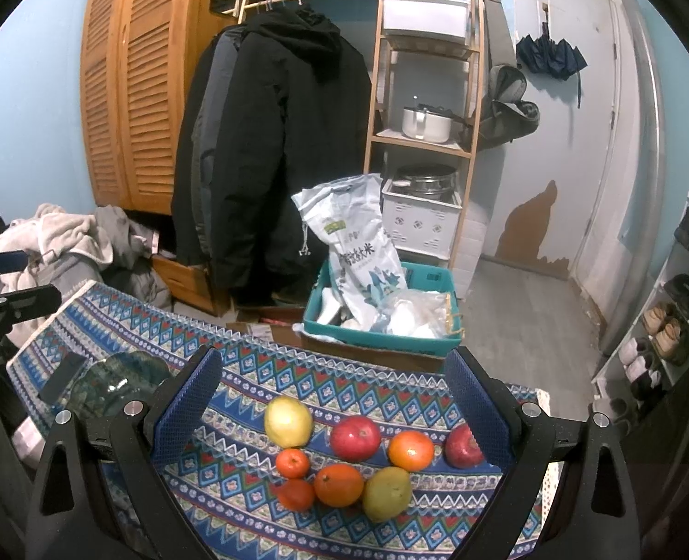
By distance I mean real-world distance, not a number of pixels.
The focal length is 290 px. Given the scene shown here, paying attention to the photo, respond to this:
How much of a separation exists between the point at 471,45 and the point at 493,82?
12.1 cm

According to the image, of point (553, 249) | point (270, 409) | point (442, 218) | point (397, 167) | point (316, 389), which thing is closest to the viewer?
point (270, 409)

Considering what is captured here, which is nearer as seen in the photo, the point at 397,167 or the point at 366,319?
the point at 366,319

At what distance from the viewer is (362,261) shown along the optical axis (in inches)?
25.92

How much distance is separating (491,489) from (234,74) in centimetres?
94.1

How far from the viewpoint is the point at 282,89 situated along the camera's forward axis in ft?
1.788

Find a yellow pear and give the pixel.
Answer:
[288,421]

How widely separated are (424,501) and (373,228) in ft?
1.944

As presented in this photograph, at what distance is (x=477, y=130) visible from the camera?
0.613 m

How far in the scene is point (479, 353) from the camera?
0.992 m

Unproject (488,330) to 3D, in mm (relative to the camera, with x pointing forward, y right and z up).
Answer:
(1094, 612, -219)

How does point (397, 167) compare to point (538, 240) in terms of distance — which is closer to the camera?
point (397, 167)

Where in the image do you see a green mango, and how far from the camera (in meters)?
(387,492), 0.272 meters

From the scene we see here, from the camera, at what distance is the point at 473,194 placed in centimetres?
97.8

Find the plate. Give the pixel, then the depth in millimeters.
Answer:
(116, 379), 381 millimeters

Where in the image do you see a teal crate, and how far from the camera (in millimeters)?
[384, 337], 583 millimeters

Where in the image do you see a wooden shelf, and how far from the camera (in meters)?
[423,144], 0.679 meters

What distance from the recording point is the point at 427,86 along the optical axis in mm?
801

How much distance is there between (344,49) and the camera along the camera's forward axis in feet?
2.243

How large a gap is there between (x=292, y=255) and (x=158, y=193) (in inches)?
21.84

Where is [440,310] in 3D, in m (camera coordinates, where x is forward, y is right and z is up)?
(0.558, 0.196, -0.062)

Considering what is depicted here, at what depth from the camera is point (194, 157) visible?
1.972ft
